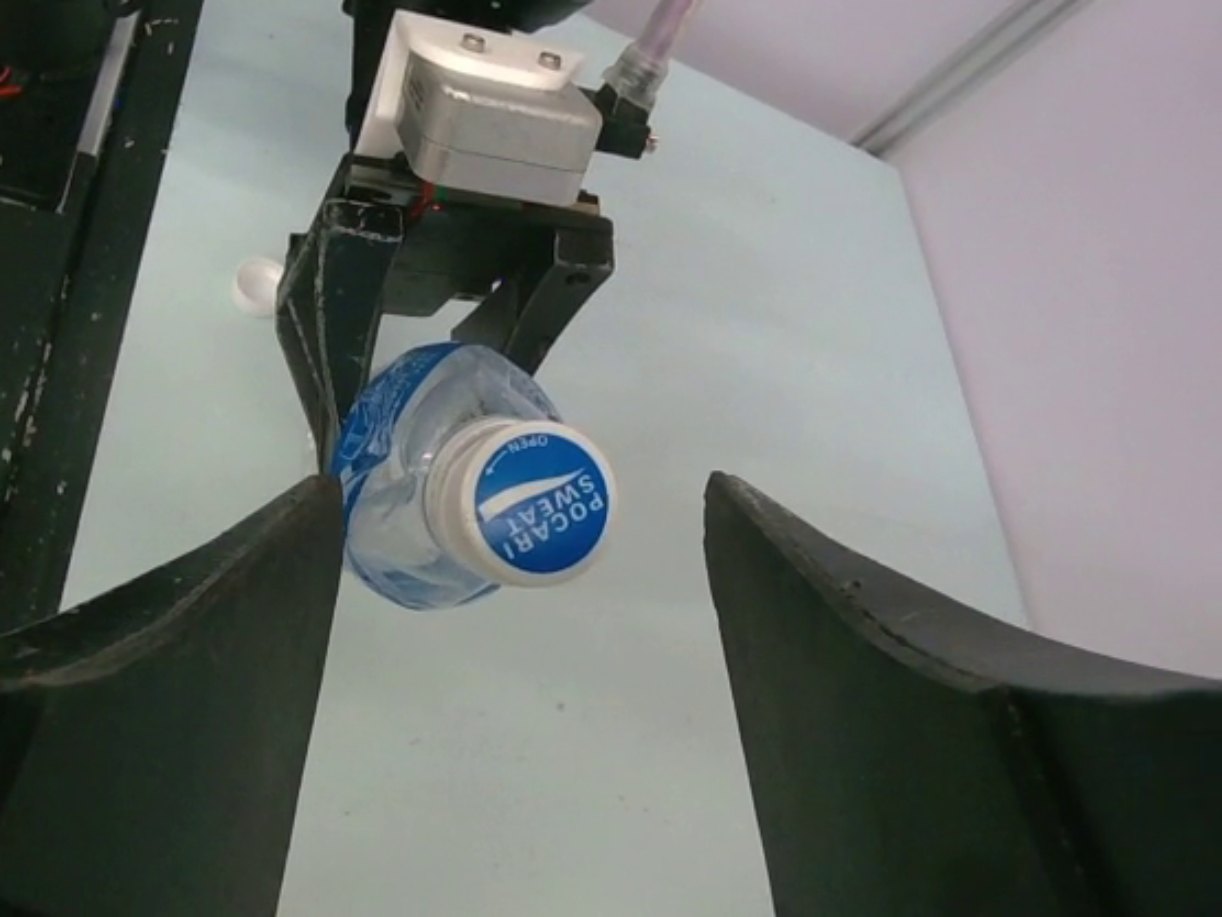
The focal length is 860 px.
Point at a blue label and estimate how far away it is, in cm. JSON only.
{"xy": [541, 493], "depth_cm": 14.9}
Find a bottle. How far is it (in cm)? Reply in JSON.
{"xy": [478, 498], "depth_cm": 14.7}
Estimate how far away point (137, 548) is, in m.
0.389
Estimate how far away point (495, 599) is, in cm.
46.7
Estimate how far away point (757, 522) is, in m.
0.116
